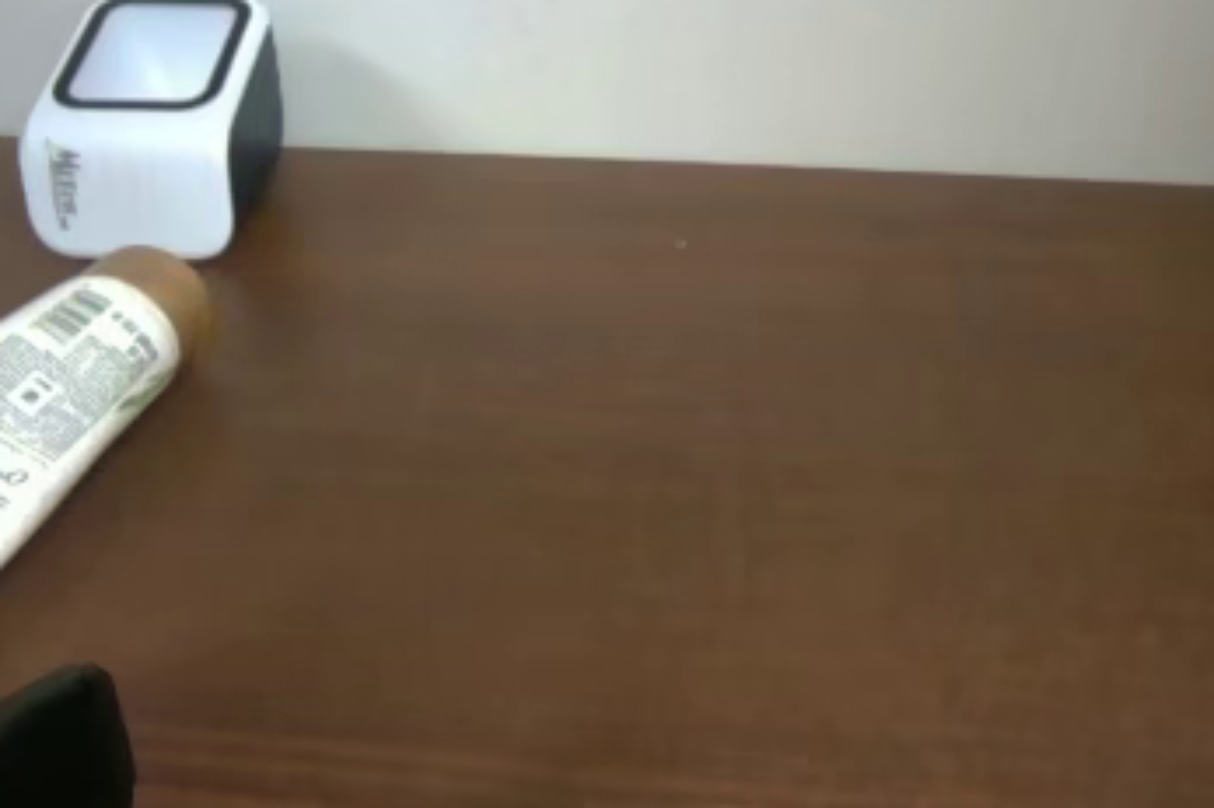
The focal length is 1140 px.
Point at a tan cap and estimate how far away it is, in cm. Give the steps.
Position in the image: (148, 267)
Edges: (118, 249), (208, 332)
Span in the image = sqrt((208 - 118)^2 + (332 - 249)^2) = 122 px
True span ≈ 4.4 cm
Depth = focal length * true span / span in the image = 1140 * 4.4 / 122 = 41.1 cm
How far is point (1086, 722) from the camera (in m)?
0.304
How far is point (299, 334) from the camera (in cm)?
46.1
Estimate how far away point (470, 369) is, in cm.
44.2
